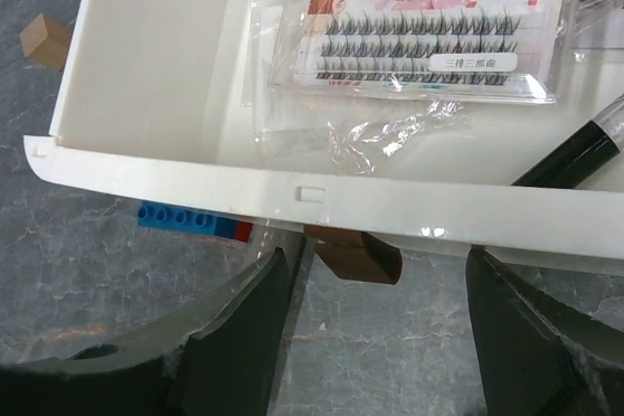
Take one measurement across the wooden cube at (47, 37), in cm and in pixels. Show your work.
Actual size: about 4.0 cm
Opposite edges: (36, 62), (56, 21)
Size in the image = sqrt((56 - 36)^2 + (62 - 21)^2) = 46 px
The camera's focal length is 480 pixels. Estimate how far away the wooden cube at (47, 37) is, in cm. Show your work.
Depth = focal length * actual size / size in the image = 480 * 4.0 / 46 = 41.7 cm
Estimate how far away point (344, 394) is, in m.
0.266
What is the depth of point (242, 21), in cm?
23.5
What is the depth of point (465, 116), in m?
0.178
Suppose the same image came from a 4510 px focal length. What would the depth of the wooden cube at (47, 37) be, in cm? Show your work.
Depth = focal length * actual size / size in the image = 4510 * 4.0 / 46 = 392.2 cm
